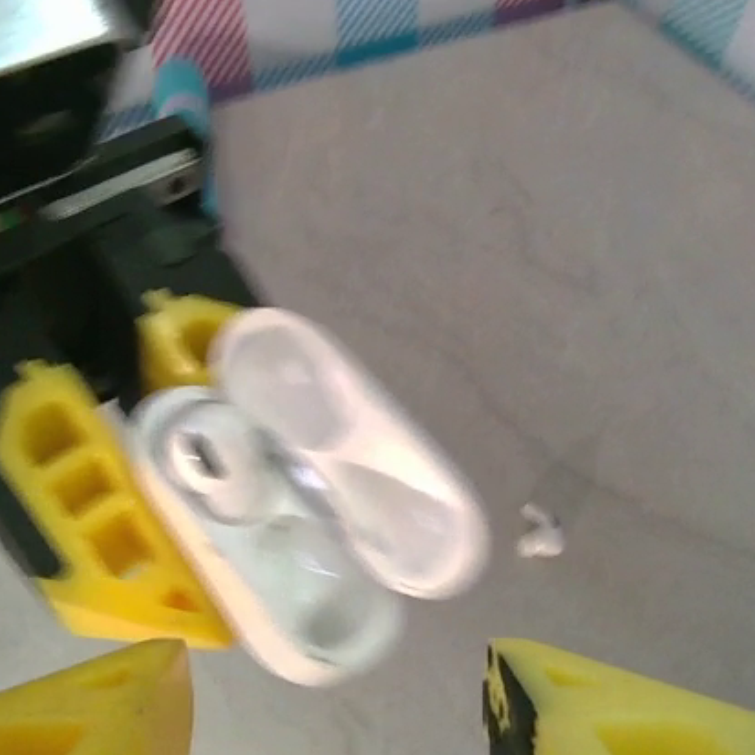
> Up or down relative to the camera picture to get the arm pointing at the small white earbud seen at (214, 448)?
Up
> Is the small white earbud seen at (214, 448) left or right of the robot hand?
Left
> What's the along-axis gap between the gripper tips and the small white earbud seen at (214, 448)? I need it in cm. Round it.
4cm
